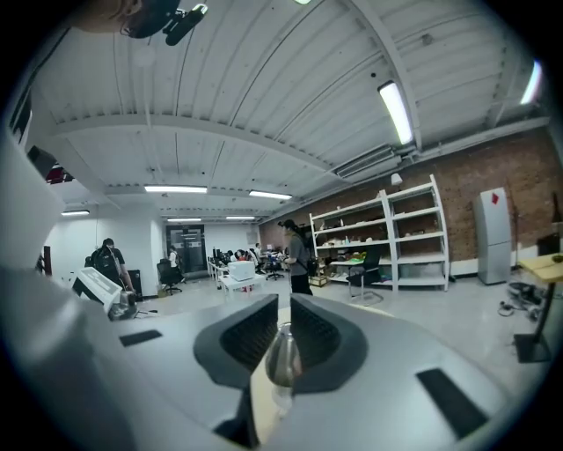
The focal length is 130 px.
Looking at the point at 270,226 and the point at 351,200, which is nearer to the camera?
the point at 351,200

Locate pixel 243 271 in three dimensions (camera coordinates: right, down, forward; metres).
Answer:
(-0.588, 0.656, 1.878)

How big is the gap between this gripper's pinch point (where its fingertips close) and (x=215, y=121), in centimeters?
207.2

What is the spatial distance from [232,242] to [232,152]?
3914 mm

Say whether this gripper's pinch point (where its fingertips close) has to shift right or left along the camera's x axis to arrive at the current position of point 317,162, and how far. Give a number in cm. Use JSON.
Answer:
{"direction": "right", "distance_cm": 70.8}

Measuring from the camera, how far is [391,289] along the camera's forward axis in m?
2.034

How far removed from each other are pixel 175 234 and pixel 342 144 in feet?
21.514

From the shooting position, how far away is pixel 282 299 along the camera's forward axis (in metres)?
2.746

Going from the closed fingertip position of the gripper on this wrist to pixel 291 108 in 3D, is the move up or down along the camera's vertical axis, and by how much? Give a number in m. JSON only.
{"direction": "up", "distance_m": 1.555}

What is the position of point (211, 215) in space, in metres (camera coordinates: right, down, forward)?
(-2.645, -0.459, 4.574)

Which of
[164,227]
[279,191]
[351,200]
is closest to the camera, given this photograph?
[351,200]

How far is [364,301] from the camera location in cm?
194.8

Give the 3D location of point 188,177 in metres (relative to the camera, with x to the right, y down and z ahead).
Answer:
(-2.019, -1.079, 2.401)

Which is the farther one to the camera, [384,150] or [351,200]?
[351,200]

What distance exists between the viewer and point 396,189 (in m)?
2.401

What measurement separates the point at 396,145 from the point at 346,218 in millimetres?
2091

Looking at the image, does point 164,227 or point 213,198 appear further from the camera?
point 164,227

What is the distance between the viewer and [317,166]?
2.501 m

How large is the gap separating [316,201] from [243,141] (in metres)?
3.158

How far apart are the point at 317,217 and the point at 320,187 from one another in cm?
104.0

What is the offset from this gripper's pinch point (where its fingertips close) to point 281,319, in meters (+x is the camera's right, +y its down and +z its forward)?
(0.002, 0.554, 0.672)

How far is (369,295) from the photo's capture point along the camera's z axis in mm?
2105

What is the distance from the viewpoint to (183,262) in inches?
187.31

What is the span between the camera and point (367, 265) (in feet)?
6.886

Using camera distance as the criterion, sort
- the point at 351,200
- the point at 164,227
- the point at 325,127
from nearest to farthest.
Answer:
the point at 325,127
the point at 351,200
the point at 164,227

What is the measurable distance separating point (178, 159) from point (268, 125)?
65.39 inches

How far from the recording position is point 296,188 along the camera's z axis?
3907mm
